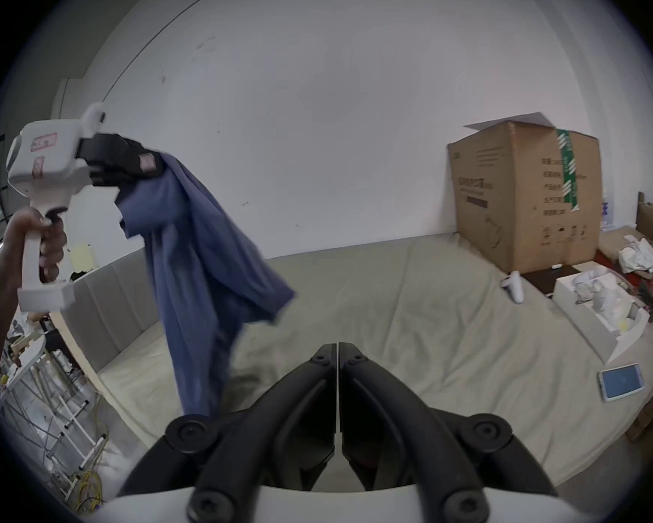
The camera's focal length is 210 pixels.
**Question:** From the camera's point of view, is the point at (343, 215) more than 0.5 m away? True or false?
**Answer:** true

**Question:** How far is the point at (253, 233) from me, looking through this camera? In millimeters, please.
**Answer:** 1358 mm, roughly.

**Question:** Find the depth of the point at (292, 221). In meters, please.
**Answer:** Its depth is about 1.273 m.

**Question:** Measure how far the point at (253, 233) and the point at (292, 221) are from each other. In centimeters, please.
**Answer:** approx 29.5 cm

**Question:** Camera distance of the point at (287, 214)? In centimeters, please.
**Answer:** That's 126.2 cm.

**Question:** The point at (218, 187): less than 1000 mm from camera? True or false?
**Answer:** false

